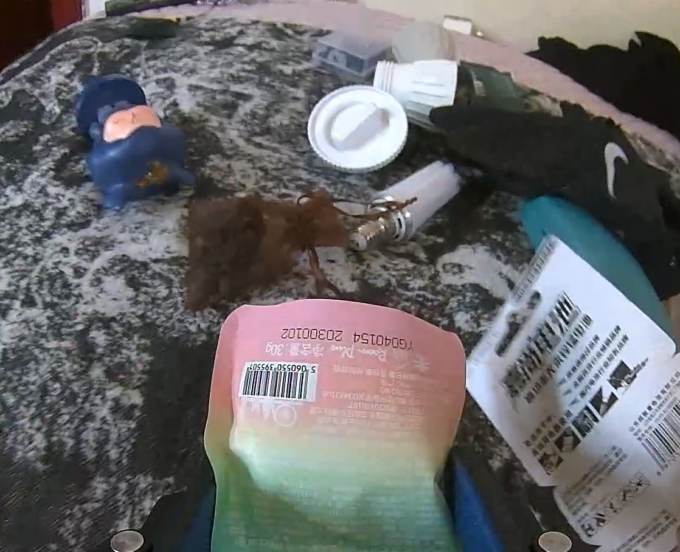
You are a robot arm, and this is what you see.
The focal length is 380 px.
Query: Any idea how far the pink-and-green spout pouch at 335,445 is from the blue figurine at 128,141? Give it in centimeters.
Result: 19.0 cm
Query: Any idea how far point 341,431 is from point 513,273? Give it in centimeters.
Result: 17.4 cm
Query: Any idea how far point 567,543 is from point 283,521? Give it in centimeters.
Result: 6.4 cm
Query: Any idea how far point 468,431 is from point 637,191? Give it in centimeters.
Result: 20.5 cm
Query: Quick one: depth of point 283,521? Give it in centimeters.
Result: 8.2 cm
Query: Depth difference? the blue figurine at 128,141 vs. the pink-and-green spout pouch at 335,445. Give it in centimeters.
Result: 10.4 cm
